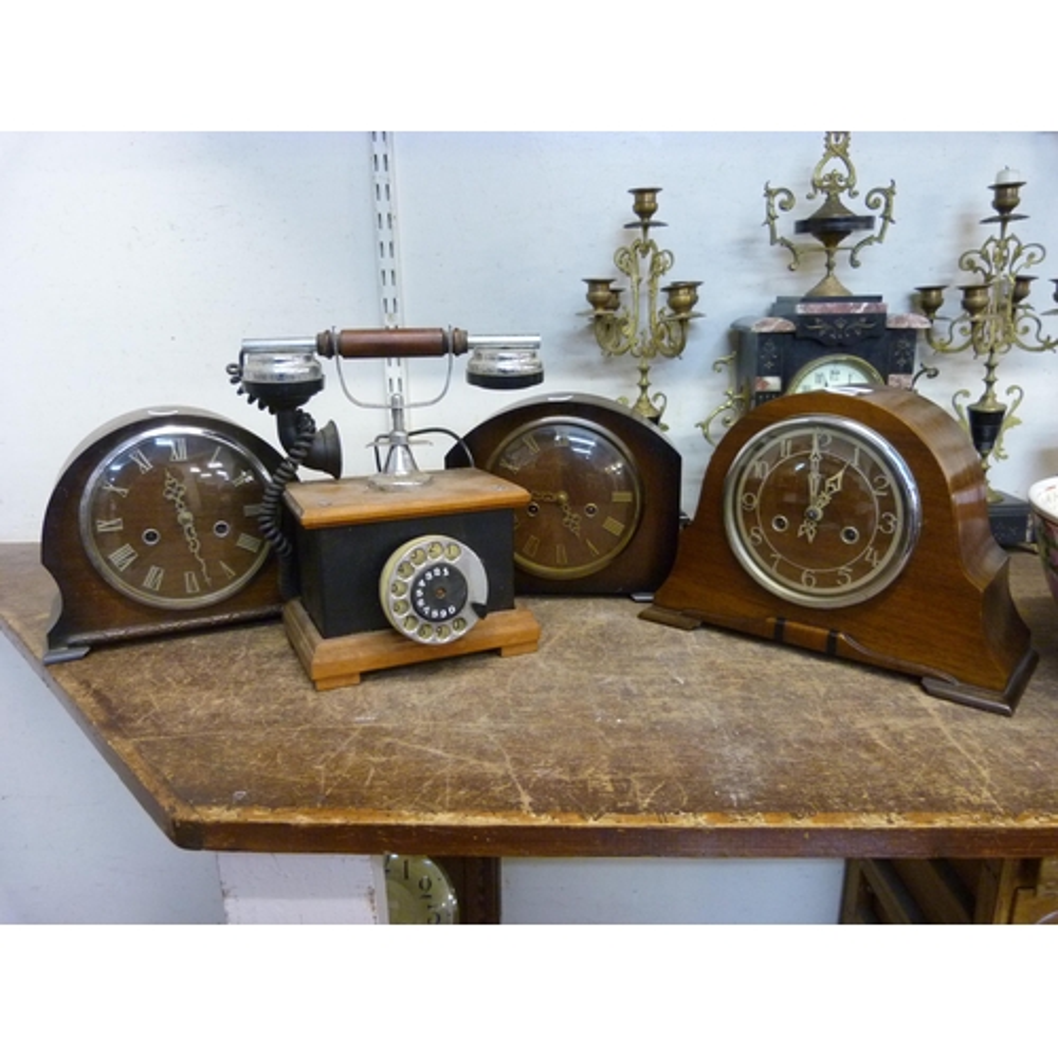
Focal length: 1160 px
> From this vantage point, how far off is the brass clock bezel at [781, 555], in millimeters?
The brass clock bezel at [781, 555] is at a depth of 889 mm.
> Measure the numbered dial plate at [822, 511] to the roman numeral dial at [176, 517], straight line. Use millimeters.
A string stretched from the numbered dial plate at [822, 511] to the roman numeral dial at [176, 517] would measure 497 mm.
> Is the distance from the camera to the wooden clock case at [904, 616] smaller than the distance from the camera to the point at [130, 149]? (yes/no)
Yes
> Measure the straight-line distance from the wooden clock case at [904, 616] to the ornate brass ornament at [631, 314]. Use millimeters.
The ornate brass ornament at [631, 314] lies at a distance from the wooden clock case at [904, 616] of about 437 mm.
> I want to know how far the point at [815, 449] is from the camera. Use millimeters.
The depth of the point at [815, 449] is 861 mm.
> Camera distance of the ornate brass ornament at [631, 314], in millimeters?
The camera sees the ornate brass ornament at [631, 314] at a depth of 1136 mm.
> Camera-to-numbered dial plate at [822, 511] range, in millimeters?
From the lens, the numbered dial plate at [822, 511] is about 862 mm away.
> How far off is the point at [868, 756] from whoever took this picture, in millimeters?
The camera is separated from the point at [868, 756] by 755 mm.
